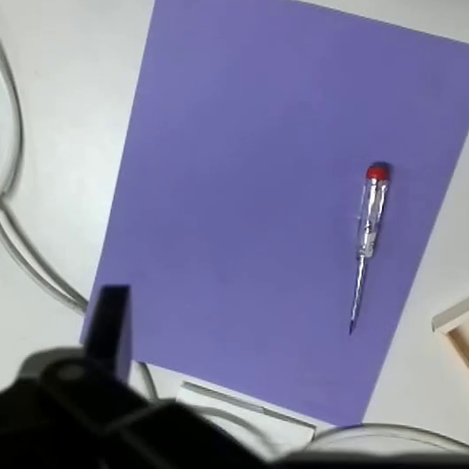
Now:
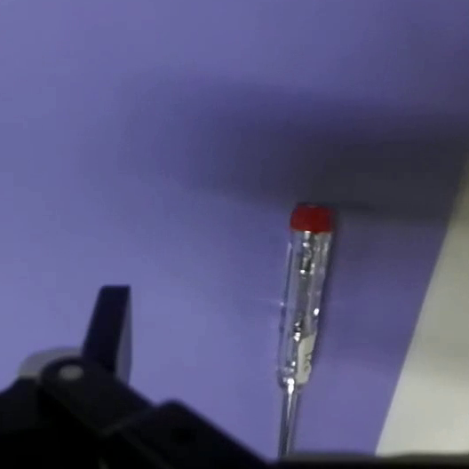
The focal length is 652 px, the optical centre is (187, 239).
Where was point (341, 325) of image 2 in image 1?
[390, 230]
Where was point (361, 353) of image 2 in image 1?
[399, 246]
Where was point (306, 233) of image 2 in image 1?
[374, 180]
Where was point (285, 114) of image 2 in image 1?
[367, 121]
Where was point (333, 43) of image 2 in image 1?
[393, 87]
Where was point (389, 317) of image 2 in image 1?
[415, 227]
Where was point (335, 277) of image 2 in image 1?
[388, 203]
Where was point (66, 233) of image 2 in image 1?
[253, 175]
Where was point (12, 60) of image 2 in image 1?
[235, 91]
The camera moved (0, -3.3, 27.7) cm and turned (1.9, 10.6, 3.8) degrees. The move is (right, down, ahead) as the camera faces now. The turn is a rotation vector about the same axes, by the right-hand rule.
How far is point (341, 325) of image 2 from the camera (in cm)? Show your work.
In image 1: (390, 230)
Lens distortion: small
With the camera's turn undone = (390, 230) rotated by (-1.9, -10.6, -3.8) degrees = (263, 243)
Disparity in y = 243 − 325 = -82 px
Pixels from centre = 243 − 239 = 4 px
Depth = (focal length × move down − pixels from centre × move ahead) ÷ disparity = (652 × (-3.3) − 4 × 27.7) ÷ (-82) = (-2151.6 − 110.8) ÷ (-82) = -2262.4 ÷ (-82) = 27.6 cm
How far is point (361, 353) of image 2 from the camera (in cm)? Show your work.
In image 1: (399, 246)
Lens distortion: small
With the camera's turn undone = (399, 246) rotated by (-1.9, -10.6, -3.8) degrees = (273, 257)
Disparity in y = 257 − 353 = -96 px
Pixels from centre = 257 − 239 = 18 px
Depth = (focal length × move down − pixels from centre × move ahead) ÷ disparity = (652 × (-3.3) − 18 × 27.7) ÷ (-96) = (-2151.6 − 498.6) ÷ (-96) = -2650.2 ÷ (-96) = 27.6 cm
